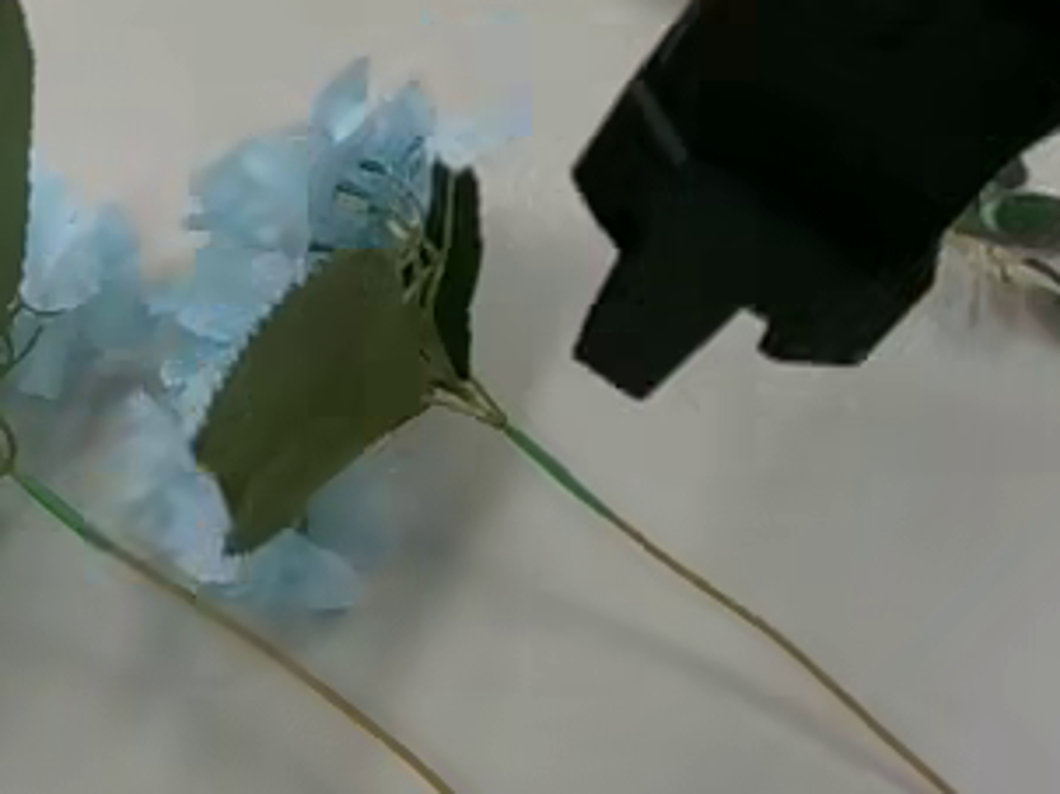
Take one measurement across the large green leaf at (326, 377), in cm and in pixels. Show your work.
True size ≈ 7.1 cm
Opposite edges: (213, 478), (410, 304)
Apparent size = √((410 - 213)² + (478 - 304)²) = 263 px
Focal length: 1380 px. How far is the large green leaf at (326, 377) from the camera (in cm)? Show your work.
Depth = focal length · true size / apparent size = 1380 · 7.1 / 263 = 37.3 cm
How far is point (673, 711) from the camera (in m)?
0.40
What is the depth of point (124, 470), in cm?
42.6
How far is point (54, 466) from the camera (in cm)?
42.4
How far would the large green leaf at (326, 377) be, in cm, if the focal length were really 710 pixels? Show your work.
Depth = focal length · true size / apparent size = 710 · 7.1 / 263 = 19.2 cm
